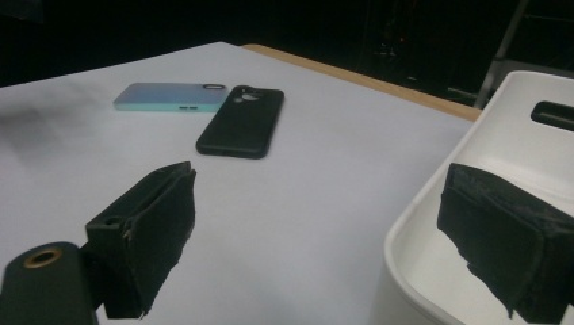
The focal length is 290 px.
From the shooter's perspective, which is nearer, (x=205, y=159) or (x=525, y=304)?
(x=525, y=304)

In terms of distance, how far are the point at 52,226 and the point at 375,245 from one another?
0.25m

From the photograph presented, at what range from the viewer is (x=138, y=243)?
0.06m

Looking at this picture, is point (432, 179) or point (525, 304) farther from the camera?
point (432, 179)

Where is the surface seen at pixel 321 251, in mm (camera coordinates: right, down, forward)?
(26, 65, 216)

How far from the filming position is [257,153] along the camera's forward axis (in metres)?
0.30

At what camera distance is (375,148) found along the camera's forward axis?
32.6cm

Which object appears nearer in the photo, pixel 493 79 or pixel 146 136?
pixel 146 136

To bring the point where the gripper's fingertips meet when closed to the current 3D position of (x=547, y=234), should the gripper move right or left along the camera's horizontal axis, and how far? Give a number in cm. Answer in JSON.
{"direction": "right", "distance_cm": 4.3}

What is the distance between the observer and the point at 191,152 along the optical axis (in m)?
0.32

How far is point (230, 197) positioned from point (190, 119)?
6.26 inches

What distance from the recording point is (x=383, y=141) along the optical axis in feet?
1.11

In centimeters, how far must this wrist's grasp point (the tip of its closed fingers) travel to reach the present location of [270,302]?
10.9

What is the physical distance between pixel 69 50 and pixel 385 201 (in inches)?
47.50

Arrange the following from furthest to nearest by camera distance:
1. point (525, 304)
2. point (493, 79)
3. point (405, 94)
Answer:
point (493, 79), point (405, 94), point (525, 304)

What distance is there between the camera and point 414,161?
30.7 cm

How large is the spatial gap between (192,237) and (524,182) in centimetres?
30.9

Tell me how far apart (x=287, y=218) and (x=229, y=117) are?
0.17 meters

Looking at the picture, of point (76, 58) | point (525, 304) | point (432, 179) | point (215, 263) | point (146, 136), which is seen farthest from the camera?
point (76, 58)

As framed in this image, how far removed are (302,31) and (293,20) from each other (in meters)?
0.07

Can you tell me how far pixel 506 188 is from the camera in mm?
75

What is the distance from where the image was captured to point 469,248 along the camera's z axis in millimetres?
80

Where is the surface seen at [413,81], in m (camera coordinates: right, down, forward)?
(0.867, -0.549, 1.988)

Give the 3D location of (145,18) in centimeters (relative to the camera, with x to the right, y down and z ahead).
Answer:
(-55.5, -57.1, 115.3)

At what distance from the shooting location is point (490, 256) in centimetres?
7.2

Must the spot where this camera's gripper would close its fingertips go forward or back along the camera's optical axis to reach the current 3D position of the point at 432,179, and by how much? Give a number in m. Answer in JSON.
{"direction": "forward", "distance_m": 0.022}

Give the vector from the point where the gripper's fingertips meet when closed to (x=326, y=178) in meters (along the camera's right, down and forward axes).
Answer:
(0.031, 0.007, 0.172)
